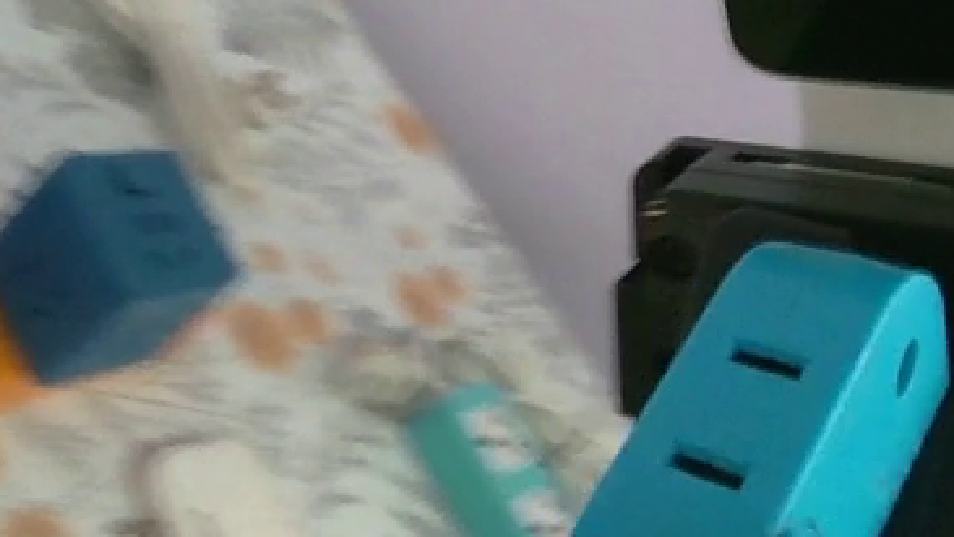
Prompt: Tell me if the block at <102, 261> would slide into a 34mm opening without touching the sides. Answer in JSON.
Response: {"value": false}

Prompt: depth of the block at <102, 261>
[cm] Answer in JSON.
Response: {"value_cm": 36.5}

